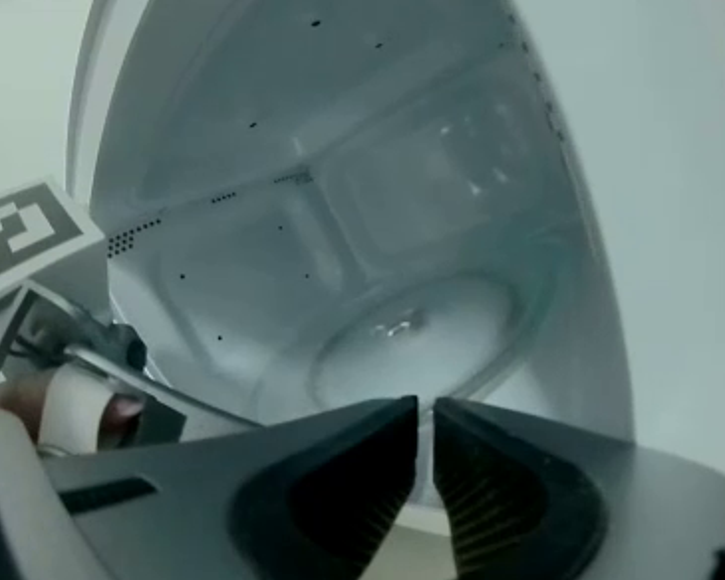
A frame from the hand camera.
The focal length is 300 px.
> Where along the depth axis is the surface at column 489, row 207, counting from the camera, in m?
The camera is 0.271 meters from the surface at column 489, row 207.
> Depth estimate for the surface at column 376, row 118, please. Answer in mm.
277 millimeters or so.
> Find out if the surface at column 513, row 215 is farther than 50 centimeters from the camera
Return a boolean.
false
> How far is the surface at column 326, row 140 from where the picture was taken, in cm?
The surface at column 326, row 140 sits about 29.6 centimeters away.
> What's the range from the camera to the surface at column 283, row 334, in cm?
Roughly 31.6 centimeters.
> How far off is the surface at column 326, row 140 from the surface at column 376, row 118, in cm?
Estimated: 5.8 centimeters.
